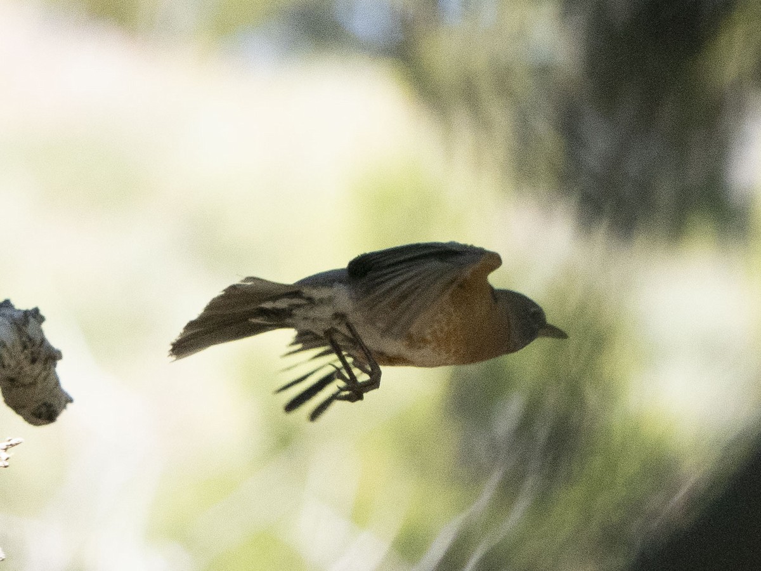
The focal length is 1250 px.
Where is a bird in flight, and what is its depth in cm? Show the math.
Location: (377, 318)
Edges: (172, 342), (538, 306)
Size in the image = √((538 - 172)² + (342 - 306)²) = 368 px
Physical size ≈ 22.5 cm
Depth = focal length · physical size / size in the image = 1250 · 22.5 / 368 = 76.4 cm
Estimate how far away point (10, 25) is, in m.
1.054
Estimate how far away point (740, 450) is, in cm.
103.7
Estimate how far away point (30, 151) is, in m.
1.070
